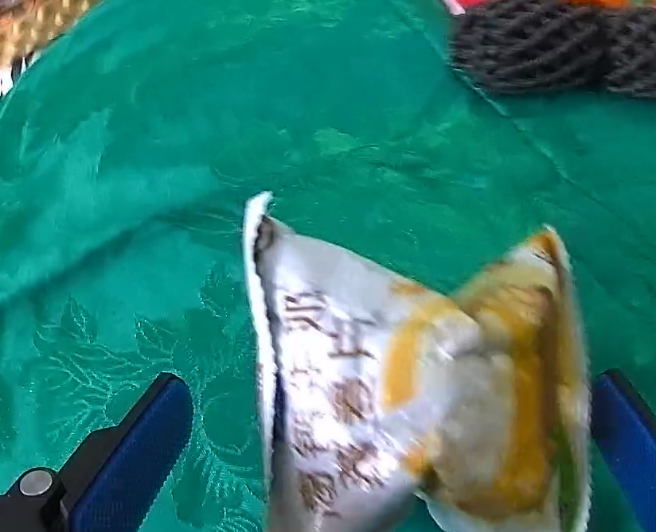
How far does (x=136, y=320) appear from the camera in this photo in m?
0.157

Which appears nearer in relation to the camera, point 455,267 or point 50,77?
point 455,267

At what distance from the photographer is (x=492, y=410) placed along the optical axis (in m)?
0.080

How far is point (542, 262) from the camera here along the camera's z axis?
0.353ft

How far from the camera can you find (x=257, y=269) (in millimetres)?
100

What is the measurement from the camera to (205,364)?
144 millimetres

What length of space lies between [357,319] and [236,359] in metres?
0.069

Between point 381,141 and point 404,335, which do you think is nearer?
point 404,335

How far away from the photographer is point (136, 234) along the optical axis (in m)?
0.175

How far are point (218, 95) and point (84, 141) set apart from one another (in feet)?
0.237

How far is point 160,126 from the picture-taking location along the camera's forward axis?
212 mm

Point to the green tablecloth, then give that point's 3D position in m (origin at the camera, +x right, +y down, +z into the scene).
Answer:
(232,128), at (-0.042, -0.058, 0.202)

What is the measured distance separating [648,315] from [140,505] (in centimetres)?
14.8

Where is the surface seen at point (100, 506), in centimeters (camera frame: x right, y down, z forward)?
(-4.1, 4.2, 7.2)

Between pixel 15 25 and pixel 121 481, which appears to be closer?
pixel 121 481

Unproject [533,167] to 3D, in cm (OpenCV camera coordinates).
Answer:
(7.5, -3.6, 16.6)

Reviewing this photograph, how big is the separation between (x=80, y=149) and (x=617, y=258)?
0.774 feet

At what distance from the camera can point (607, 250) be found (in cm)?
14.3
